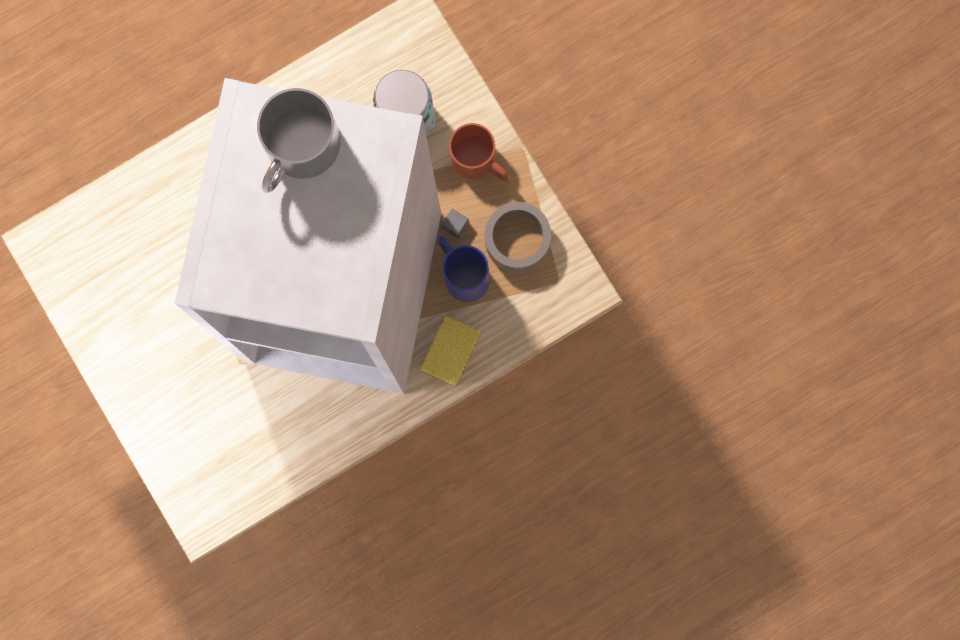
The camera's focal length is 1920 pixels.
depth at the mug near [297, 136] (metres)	2.32
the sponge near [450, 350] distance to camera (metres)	2.87
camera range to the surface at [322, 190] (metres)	2.32
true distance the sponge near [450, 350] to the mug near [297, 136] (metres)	0.63
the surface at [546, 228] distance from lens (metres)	2.87
